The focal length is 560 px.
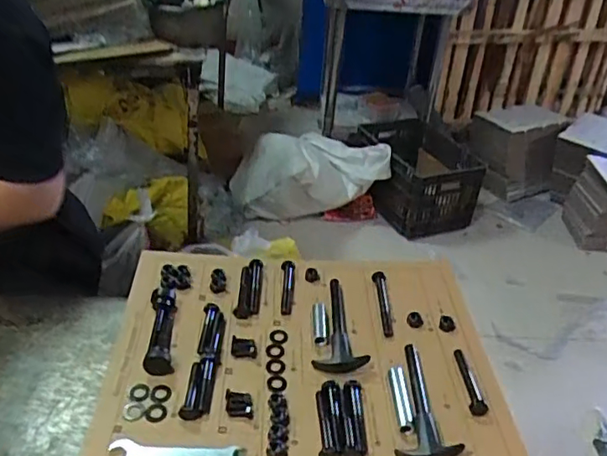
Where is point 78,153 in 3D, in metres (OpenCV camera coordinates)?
(-0.879, -0.290, 2.172)

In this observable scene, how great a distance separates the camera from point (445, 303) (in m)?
0.63

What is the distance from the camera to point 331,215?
250.1 cm

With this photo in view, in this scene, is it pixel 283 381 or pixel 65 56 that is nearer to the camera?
pixel 283 381

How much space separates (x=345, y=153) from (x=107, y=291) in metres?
1.27

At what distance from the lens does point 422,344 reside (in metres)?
0.59

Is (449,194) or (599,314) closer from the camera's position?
(599,314)

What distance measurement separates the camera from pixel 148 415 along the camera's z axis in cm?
51.9

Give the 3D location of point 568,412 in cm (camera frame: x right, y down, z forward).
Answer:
(76.6, 53.5, 161.1)

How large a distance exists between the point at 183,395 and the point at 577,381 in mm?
1551

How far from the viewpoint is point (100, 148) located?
7.195 ft

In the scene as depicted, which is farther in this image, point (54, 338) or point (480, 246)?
point (480, 246)

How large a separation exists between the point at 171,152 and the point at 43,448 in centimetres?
212.0

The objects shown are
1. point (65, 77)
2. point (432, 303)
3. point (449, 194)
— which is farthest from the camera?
point (449, 194)

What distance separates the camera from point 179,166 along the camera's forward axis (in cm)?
251.7

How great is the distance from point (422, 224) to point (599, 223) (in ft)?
2.46

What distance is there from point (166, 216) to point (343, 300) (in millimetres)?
1606

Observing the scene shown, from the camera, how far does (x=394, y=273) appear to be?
0.68m

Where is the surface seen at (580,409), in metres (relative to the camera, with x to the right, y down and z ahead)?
(0.816, 0.535, 1.638)

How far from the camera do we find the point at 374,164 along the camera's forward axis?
7.996 ft

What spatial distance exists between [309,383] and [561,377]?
4.765 ft

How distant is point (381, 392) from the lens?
1.776ft

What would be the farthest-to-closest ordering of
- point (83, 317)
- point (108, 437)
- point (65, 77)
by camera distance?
1. point (65, 77)
2. point (83, 317)
3. point (108, 437)
